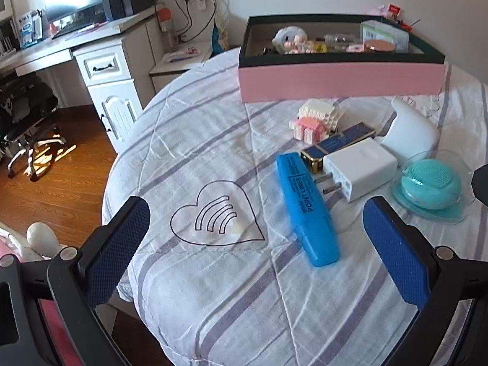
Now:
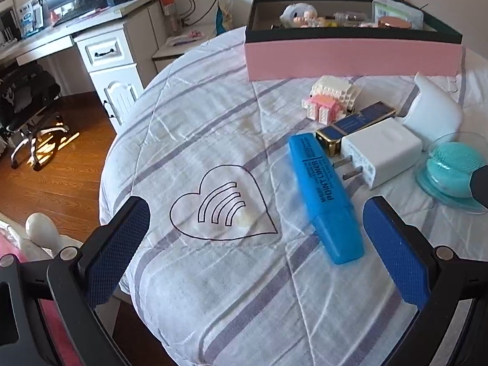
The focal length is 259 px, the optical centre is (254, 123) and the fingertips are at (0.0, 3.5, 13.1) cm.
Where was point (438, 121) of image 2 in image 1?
[413, 140]
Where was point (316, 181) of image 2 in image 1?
[299, 195]
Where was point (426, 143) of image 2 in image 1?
[401, 160]
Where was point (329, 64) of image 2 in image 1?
[316, 87]
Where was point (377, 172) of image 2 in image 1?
[354, 188]
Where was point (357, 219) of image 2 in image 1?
[334, 228]
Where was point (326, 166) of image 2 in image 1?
[308, 182]
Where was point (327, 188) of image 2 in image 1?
[308, 201]
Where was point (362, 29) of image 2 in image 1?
[348, 54]
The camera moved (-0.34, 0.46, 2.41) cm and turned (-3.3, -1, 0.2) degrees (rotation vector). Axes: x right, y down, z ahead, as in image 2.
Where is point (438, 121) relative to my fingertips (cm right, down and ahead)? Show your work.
Match in image 1: (413, 140)
Lens distortion: too large to triangulate
Estimated depth ≈ 16.0 cm
Right of the camera ≈ 14.0 cm
Down from the camera ≈ -0.2 cm
From the fingertips = (right, down, depth) − fingertips = (14.0, -0.2, 16.0) − (0.0, 3.5, 13.1) = (14.0, -3.7, 2.9) cm
Is that point where the fingertips would close? no
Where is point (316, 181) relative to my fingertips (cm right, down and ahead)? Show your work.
Match in image 1: (299, 195)
Lens distortion: small
Corrected for the turn = (299, 195) rotated by (3.3, 1, -0.2) degrees = (303, 179)
Shift in x = 303 − 316 = -13 px
Pixels from centre = 303 − 254 = 49 px
Depth = (focal length × move right − pixels from centre × move ahead) ÷ shift = (259 × (-0.34) − 49 × 2.41) ÷ (-13) = (-88.06 − 118.09) ÷ (-13) = -206.15 ÷ (-13) = 15.9 cm
Right of the camera ≈ 3.9 cm
Down from the camera ≈ 3.7 cm
From the fingertips = (right, down, depth) − fingertips = (3.9, 3.7, 15.9) − (0.0, 3.5, 13.1) = (3.9, 0.2, 2.8) cm
Is that point where the fingertips would close? no
